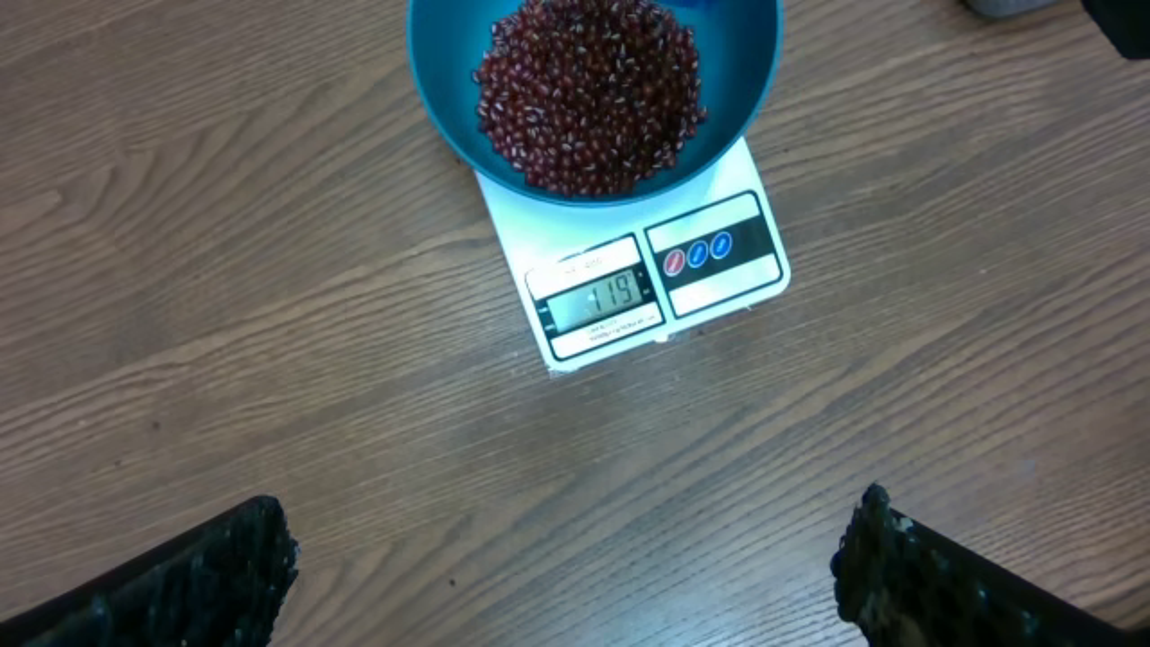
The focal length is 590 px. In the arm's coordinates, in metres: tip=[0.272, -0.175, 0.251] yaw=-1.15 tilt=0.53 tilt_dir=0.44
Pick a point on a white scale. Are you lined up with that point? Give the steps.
White scale: pixel (633, 270)
Going straight down, the gripper lands at: (579, 411)
Gap right in the image ≈ 0.031 m
Gap up in the image ≈ 0.081 m
Image right, in the arm's axes = (cos(yaw), sin(yaw)) = (cos(-1.15), sin(-1.15)) = (0.408, -0.913)
Image up, in the arm's axes = (-sin(yaw), cos(yaw)) = (0.913, 0.408)
Move = gap right × image right + gap up × image up = 0.031 × (0.408, -0.913) + 0.081 × (0.913, 0.408) = (0.087, 0.005) m
Target = tip + move = (0.272, -0.175) + (0.087, 0.005) = (0.359, -0.170) m
Distance to move = √(0.087² + 0.005²) = 0.087 m
Lined up (within 0.02 m)? 0.087 ≥ 0.02, so no
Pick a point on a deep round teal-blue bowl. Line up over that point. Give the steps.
Deep round teal-blue bowl: pixel (737, 26)
Going straight down, the gripper lands at: (579, 411)
Gap right in the image ≈ 0.078 m
Gap up in the image ≈ 0.197 m
Image right, in the arm's axes = (cos(yaw), sin(yaw)) = (cos(-1.15), sin(-1.15)) = (0.408, -0.913)
Image up, in the arm's axes = (-sin(yaw), cos(yaw)) = (0.913, 0.408)
Move = gap right × image right + gap up × image up = 0.078 × (0.408, -0.913) + 0.197 × (0.913, 0.408) = (0.212, 0.009) m
Target = tip + move = (0.272, -0.175) + (0.212, 0.009) = (0.484, -0.166) m
Distance to move = √(0.212² + 0.009²) = 0.212 m
Lined up already (within 0.02 m)? 0.212 ≥ 0.02, so no
